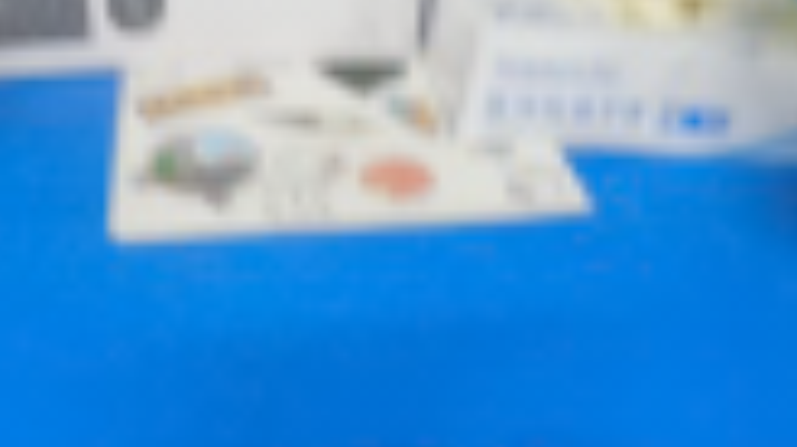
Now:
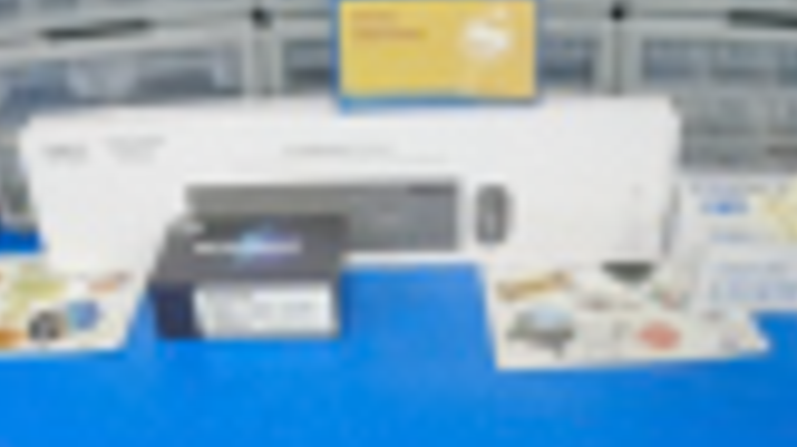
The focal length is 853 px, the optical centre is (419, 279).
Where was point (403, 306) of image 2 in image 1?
[8, 136]
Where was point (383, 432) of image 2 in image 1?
out of view
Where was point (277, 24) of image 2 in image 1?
out of view
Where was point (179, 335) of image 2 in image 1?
out of view
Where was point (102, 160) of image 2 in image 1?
out of view
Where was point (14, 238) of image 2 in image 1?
out of view
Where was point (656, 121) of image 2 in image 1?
out of view
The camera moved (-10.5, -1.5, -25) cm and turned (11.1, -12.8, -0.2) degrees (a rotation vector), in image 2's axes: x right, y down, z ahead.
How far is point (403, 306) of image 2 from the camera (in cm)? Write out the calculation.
In image 1: (8, 136)
Lens distortion: too large to triangulate
Estimated depth ≈ 66.4 cm
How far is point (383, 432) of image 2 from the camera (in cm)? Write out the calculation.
In image 1: out of view, so can't triangulate
Estimated depth ≈ 55.1 cm
